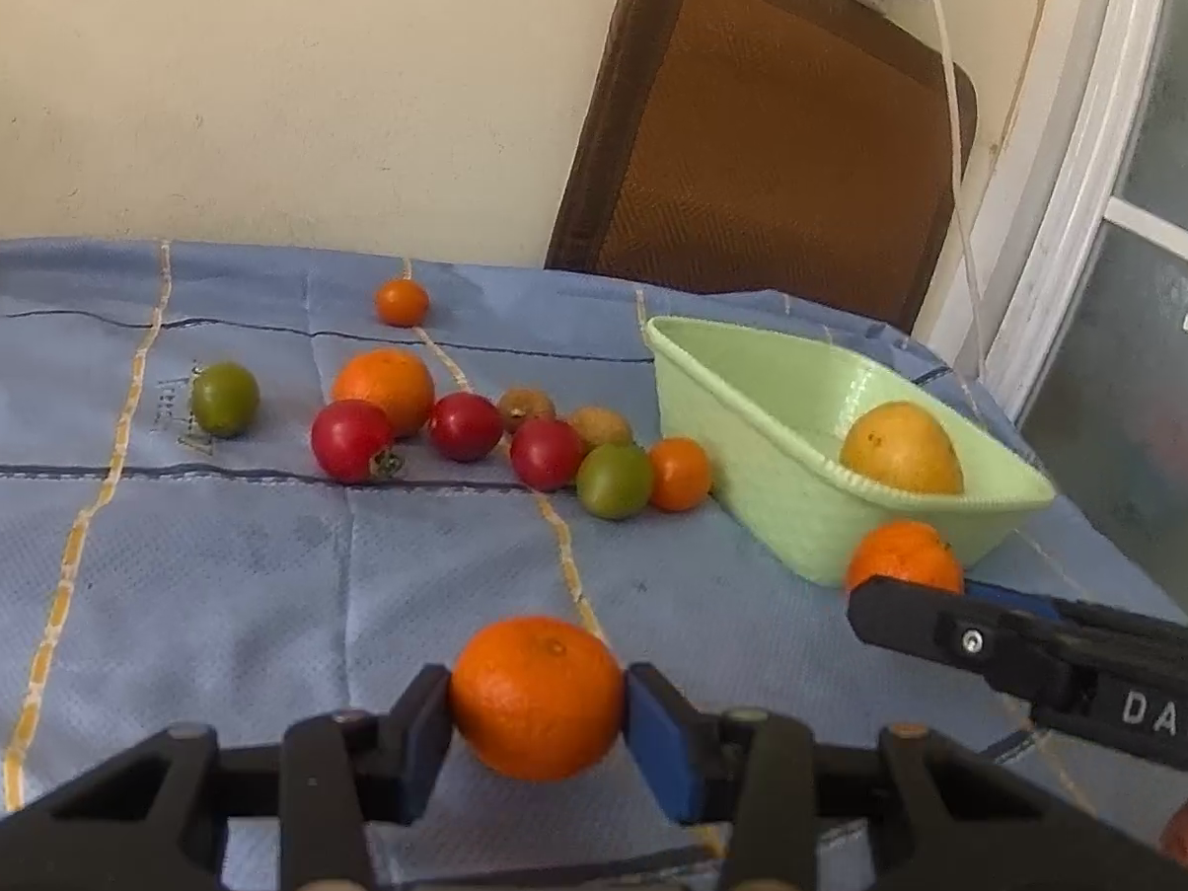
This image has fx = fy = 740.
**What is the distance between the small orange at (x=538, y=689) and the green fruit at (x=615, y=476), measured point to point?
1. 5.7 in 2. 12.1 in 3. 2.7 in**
1.

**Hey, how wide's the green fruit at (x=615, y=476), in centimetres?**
2.9 cm

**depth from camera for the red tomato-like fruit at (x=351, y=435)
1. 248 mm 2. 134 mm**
1.

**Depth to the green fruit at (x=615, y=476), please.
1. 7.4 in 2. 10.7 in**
2.

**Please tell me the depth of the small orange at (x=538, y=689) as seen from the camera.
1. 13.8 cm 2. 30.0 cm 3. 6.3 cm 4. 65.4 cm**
1.

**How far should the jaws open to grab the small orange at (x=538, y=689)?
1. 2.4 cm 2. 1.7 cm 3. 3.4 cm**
3.

